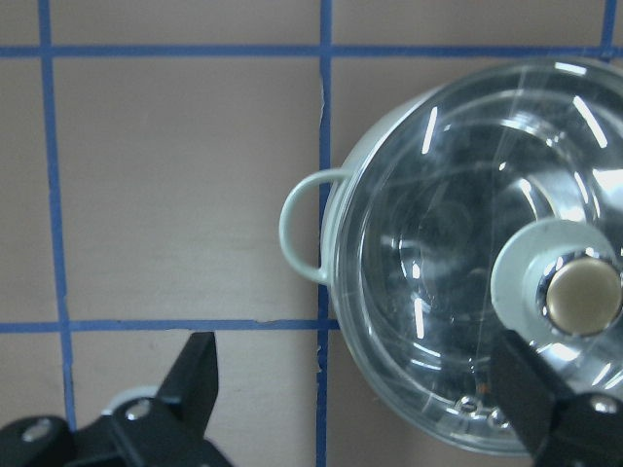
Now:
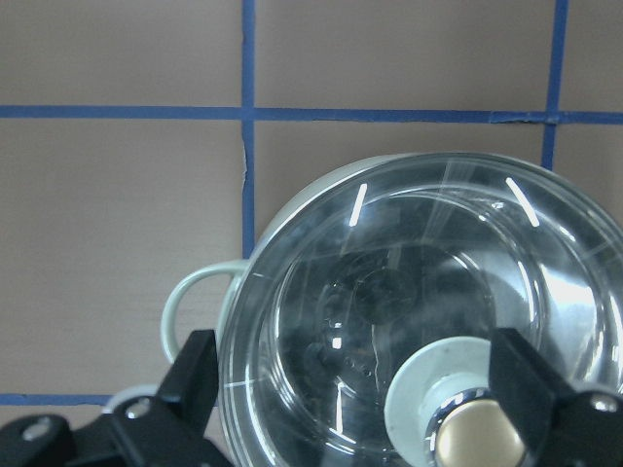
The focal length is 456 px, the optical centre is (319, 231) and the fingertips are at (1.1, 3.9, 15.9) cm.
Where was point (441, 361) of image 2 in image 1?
[541, 237]
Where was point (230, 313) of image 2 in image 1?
[343, 216]
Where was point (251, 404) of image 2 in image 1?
[366, 313]
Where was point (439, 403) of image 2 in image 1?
[542, 270]
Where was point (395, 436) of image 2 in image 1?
[501, 306]
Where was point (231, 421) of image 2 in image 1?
[351, 329]
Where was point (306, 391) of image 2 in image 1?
[393, 309]
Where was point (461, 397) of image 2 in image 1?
[562, 260]
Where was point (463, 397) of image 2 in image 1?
[563, 260]
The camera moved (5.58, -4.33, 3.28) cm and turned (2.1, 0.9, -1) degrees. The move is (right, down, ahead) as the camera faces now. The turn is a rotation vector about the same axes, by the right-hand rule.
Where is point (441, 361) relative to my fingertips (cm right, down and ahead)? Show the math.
In image 1: (541, 237)
Lens distortion: small
Corrected for the turn = (541, 237) rotated by (-2.1, -0.9, 1) degrees = (532, 257)
Shift in y = 257 - 361 = -104 px
Pixels from centre = 257 - 231 = 26 px
Depth = (focal length · move down - pixels from centre · move ahead) / shift = (456 · (-4.33) - 26 · 3.28) / (-104) = (-1974.48 - 85.28) / (-104) = -2059.76 / (-104) = 19.8 cm
Right of the camera = (x - centre x) · depth / focal length = (441 - 319) · 19.8 / 456 = 5.3 cm
Down from the camera = (y - centre y) · depth / focal length = (361 - 231) · 19.8 / 456 = 5.6 cm
From the fingertips = (right, down, depth) - fingertips = (5.3, 5.6, 19.8) - (1.1, 3.9, 15.9) = (4.2, 1.7, 3.9) cm
Between the fingers? no
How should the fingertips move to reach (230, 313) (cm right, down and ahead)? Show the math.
In image 1: (343, 216)
Lens distortion: small
Corrected for the turn = (343, 216) rotated by (-2.1, -0.9, 1) degrees = (336, 233)
Shift in x = 336 - 230 = 106 px
Pixels from centre = 336 - 319 = 17 px
Depth = (focal length · move right - pixels from centre · move ahead) / shift = (456 · 5.58 - 17 · 3.28) / 106 = (2544.48 - 55.76) / 106 = 2488.72 / 106 = 23.5 cm
Right of the camera = (x - centre x) · depth / focal length = (230 - 319) · 23.5 / 456 = -4.6 cm
Down from the camera = (y - centre y) · depth / focal length = (313 - 231) · 23.5 / 456 = 4.2 cm
From the fingertips = (right, down, depth) - fingertips = (-4.6, 4.2, 23.5) - (1.1, 3.9, 15.9) = (-5.7, 0.3, 7.6) cm
Between the fingers? no
